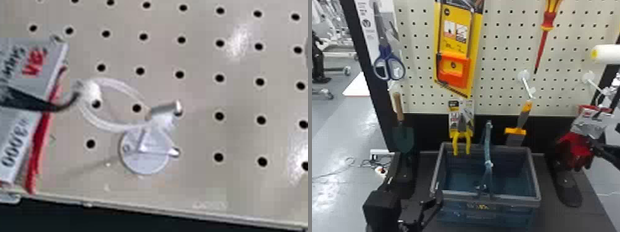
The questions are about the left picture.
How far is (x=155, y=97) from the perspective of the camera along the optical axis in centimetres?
26.8

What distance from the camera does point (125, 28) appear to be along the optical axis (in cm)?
28.3

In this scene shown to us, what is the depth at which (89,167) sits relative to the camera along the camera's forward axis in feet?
0.819

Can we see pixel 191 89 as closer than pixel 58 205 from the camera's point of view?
Yes

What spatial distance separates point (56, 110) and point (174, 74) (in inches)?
5.09

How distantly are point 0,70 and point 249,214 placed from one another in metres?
0.177

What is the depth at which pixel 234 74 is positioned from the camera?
277mm

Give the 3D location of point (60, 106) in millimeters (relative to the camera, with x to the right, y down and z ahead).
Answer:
(-42, -4, 163)

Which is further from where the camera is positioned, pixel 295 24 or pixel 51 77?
pixel 295 24

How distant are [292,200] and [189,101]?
0.091 m

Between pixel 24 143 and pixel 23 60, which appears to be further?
pixel 23 60

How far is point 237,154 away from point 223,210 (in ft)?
0.126

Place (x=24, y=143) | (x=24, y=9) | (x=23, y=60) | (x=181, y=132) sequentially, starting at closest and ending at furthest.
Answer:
(x=24, y=143), (x=23, y=60), (x=181, y=132), (x=24, y=9)

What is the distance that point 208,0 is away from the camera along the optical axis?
0.970ft

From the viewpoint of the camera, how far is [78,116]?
0.852ft

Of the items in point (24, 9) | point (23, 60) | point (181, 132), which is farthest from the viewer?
point (24, 9)

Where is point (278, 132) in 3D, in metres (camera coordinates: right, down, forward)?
(0.084, 0.010, 0.267)

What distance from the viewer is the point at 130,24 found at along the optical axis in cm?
28.4

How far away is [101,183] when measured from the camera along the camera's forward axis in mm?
247

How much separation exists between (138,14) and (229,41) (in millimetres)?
72

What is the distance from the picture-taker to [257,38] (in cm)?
28.8

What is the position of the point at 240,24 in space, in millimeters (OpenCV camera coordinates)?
(66, -71, 291)

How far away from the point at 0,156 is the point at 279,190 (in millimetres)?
182
